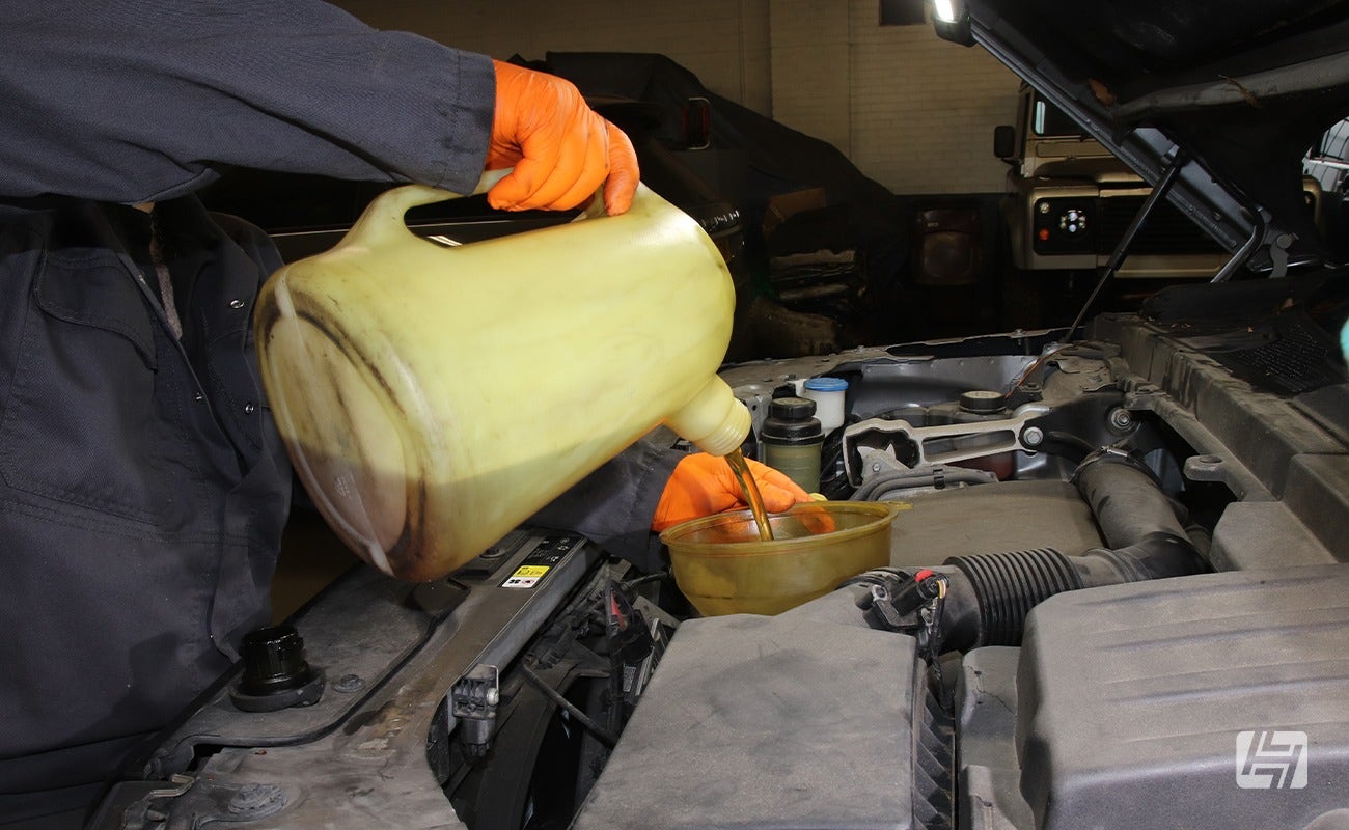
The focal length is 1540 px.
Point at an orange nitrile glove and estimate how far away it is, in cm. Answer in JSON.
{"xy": [719, 490], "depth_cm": 124.9}
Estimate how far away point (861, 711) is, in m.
0.82
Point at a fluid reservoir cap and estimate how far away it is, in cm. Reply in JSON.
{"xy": [274, 671], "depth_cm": 94.2}
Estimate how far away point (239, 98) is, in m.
0.78
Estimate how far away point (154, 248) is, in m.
1.11
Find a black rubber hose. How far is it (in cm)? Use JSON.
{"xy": [1053, 573], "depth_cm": 98.9}
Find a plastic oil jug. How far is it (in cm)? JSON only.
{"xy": [489, 367], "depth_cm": 79.0}
